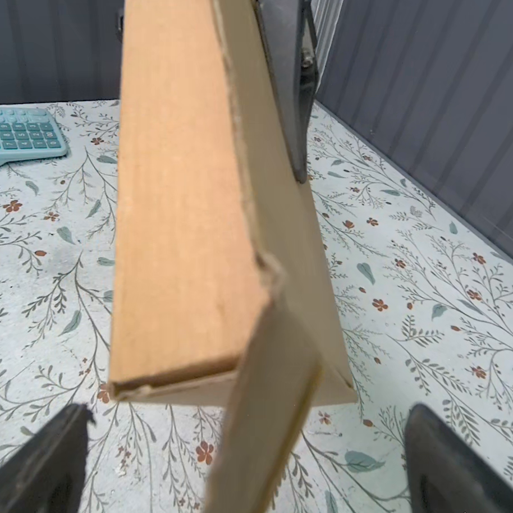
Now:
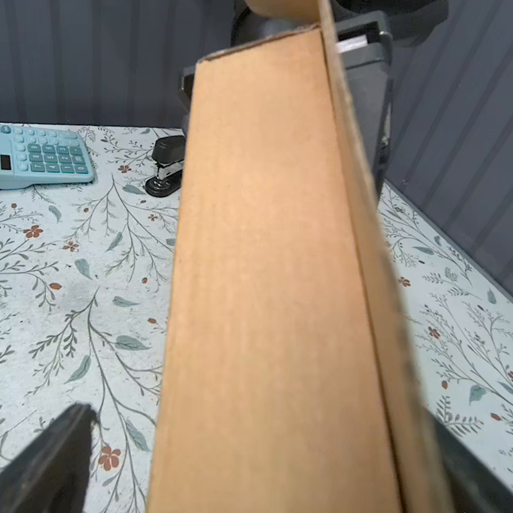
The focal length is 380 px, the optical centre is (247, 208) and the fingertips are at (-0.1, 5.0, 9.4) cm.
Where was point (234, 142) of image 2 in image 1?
[161, 59]
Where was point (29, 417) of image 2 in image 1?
[29, 366]
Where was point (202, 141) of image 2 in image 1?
[133, 63]
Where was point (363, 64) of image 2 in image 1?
out of view
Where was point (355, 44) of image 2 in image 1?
out of view
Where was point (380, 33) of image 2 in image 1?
out of view
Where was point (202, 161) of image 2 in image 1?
[134, 80]
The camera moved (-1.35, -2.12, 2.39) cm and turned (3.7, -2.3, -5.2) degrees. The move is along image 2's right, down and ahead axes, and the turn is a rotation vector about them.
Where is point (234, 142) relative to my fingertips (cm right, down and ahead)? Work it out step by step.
In image 1: (161, 59)
Lens distortion: small, but non-square pixels can throw off triangulation
Depth by eye ≈ 11.8 cm
Right of the camera = (x - centre x) × depth / focal length = (234 - 247) × 11.8 / 380 = -0.4 cm
Down from the camera = (y - centre y) × depth / focal length = (142 - 208) × 11.8 / 380 = -2.0 cm
From the fingertips = (right, down, depth) - fingertips = (-0.4, -2.0, 11.8) - (-0.1, 5.0, 9.4) = (-0.3, -7.0, 2.4) cm
Between the fingers? no
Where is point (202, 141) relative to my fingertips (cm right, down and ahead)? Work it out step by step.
In image 1: (133, 63)
Lens distortion: small, but non-square pixels can throw off triangulation
Depth by eye ≈ 12.2 cm
Right of the camera ≈ -1.4 cm
Down from the camera ≈ -2.0 cm
From the fingertips = (right, down, depth) - fingertips = (-1.4, -2.0, 12.2) - (-0.1, 5.0, 9.4) = (-1.3, -7.0, 2.8) cm
Between the fingers? no
